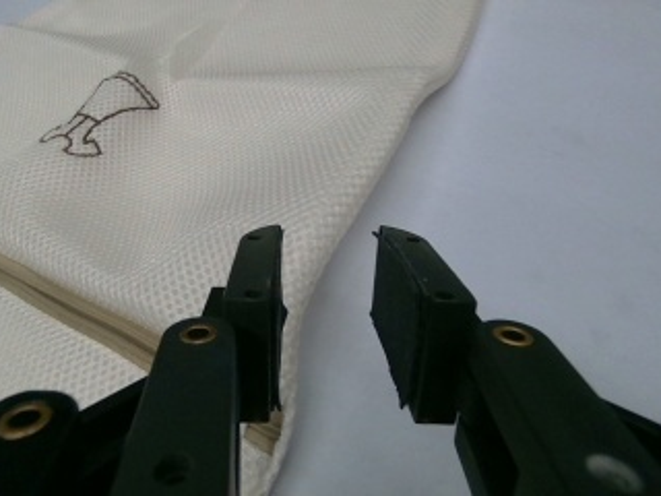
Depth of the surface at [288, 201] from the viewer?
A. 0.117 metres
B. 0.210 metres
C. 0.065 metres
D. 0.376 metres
B. 0.210 metres

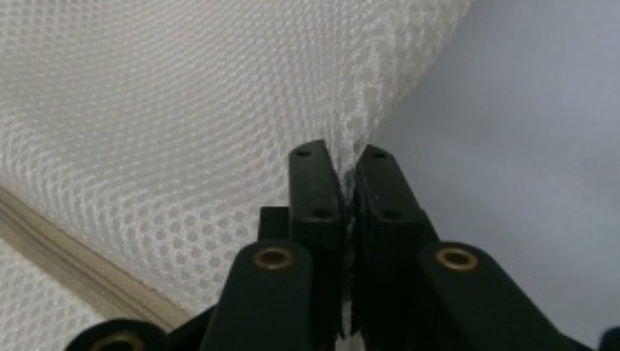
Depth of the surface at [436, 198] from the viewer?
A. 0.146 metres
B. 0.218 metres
A. 0.146 metres

